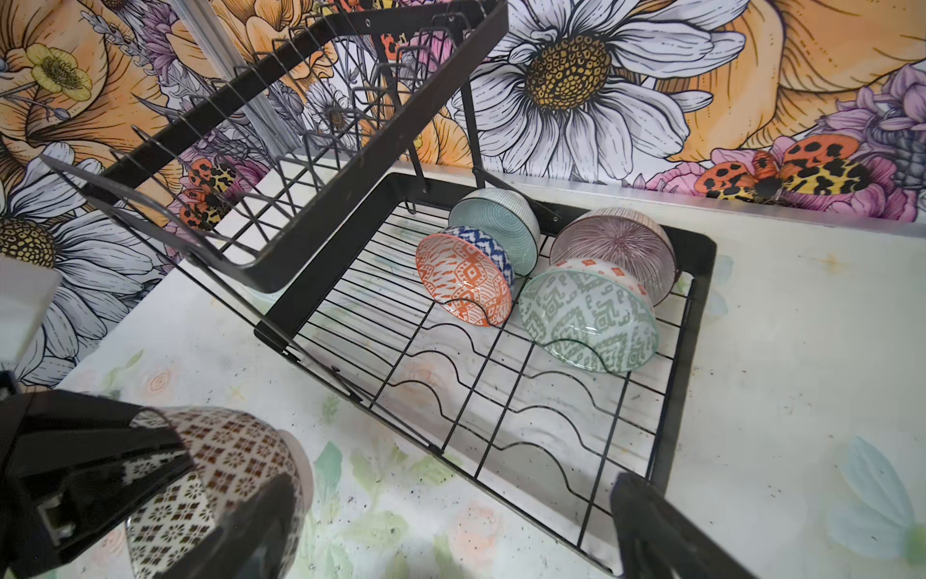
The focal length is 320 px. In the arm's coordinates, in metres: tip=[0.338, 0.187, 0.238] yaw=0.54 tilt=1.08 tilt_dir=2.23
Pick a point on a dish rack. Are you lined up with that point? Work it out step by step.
Dish rack: pixel (535, 427)
Where the gripper would land, going straight down: (509, 527)
Offset right in the image ~ 0.033 m
Offset up in the image ~ 0.076 m
Image right, in the arm's axes = (cos(yaw), sin(yaw)) = (cos(0.54), sin(0.54)) = (0.858, 0.514)
Image up, in the arm's axes = (-sin(yaw), cos(yaw)) = (-0.514, 0.858)
Move = offset right * image right + offset up * image up = 0.033 * (0.858, 0.514) + 0.076 * (-0.514, 0.858) = (-0.011, 0.082) m
Target = tip + move = (0.338, 0.187) + (-0.011, 0.082) = (0.327, 0.269) m
Distance to move = sqrt((-0.011)**2 + 0.082**2) = 0.083 m
Lined up (within 0.02 m)? 0.083 >= 0.02, so no
